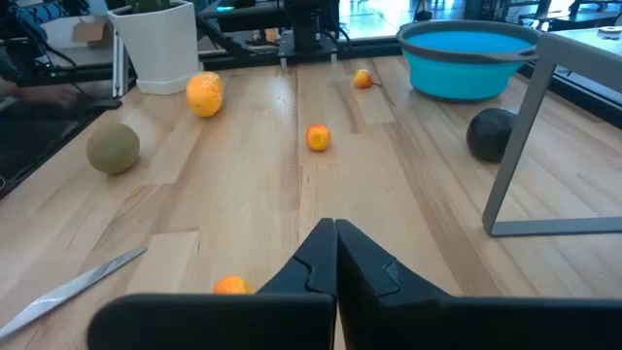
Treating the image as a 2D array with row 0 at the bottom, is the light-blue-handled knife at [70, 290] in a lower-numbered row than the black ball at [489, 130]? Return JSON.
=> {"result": "yes"}
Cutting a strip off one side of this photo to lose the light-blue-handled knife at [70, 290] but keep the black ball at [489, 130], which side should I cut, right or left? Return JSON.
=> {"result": "left"}
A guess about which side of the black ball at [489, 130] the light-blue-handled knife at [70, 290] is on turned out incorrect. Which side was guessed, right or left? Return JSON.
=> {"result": "right"}
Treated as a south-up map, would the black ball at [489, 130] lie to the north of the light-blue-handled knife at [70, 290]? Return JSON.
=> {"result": "no"}
